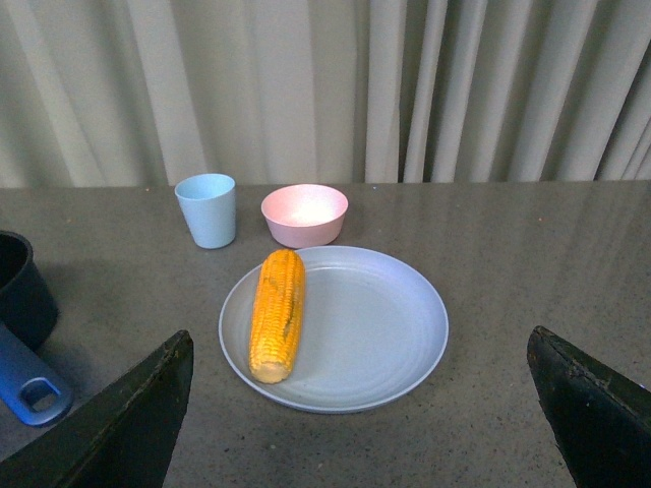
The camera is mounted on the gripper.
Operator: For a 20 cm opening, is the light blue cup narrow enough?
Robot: Yes
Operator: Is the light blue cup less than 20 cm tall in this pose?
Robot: Yes
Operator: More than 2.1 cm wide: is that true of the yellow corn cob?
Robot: Yes
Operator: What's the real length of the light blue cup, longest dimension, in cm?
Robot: Roughly 10.2 cm
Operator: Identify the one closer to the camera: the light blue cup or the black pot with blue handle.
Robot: The black pot with blue handle
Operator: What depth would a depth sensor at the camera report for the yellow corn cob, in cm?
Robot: Roughly 37.0 cm
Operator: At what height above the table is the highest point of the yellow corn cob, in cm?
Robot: Roughly 5.0 cm
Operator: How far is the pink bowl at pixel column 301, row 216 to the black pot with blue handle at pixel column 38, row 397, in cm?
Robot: Roughly 39.8 cm
